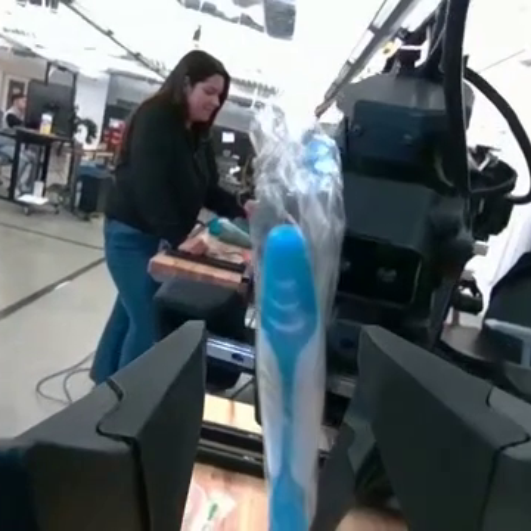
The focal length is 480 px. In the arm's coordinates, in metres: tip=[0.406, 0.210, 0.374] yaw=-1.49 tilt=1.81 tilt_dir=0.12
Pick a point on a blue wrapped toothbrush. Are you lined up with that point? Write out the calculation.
Blue wrapped toothbrush: at (285, 354)
Going straight down, the gripper lands at: (270, 432)
Gap right in the image: about -0.002 m
Gap up in the image: about -0.014 m (measured parallel to the ground, though from here the point appears above the landing spot)
Image right, in the arm's axes = (cos(yaw), sin(yaw)) = (cos(-1.49), sin(-1.49)) = (0.081, -0.997)
Image up, in the arm's axes = (-sin(yaw), cos(yaw)) = (0.997, 0.081)
Move = gap right * image right + gap up * image up = -0.002 * (0.081, -0.997) + (-0.014) * (0.997, 0.081) = (-0.014, 0.001) m
New position = tip + move = (0.406, 0.210) + (-0.014, 0.001) = (0.392, 0.211) m
Distance to move = sqrt((-0.014)^2 + 0.001^2) = 0.014 m
Lined up (within 0.02 m)? 0.014 < 0.02, so yes
